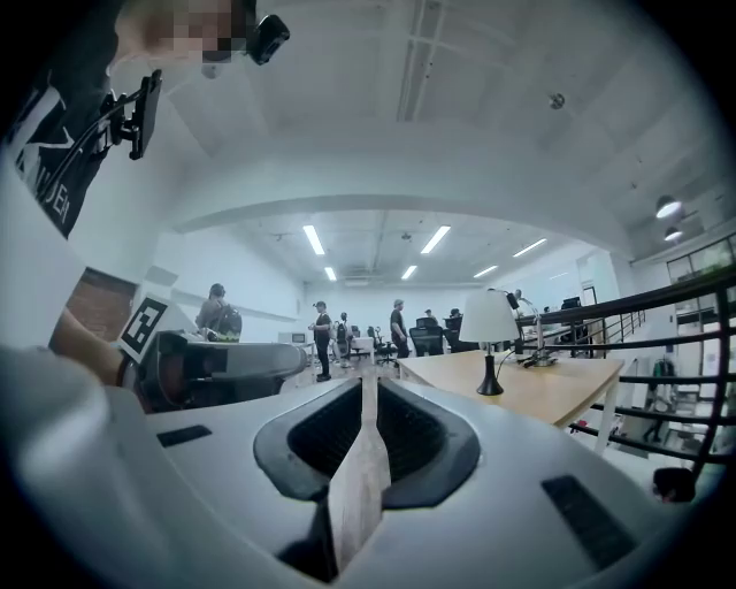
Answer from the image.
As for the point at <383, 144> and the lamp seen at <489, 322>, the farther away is the point at <383, 144>.
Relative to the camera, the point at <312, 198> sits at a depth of 55.4 inches.
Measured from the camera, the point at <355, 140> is 60.3 inches away.
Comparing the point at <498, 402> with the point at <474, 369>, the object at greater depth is the point at <474, 369>.
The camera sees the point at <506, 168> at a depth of 62.0 inches.
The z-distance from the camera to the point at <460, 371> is 34.3 inches.
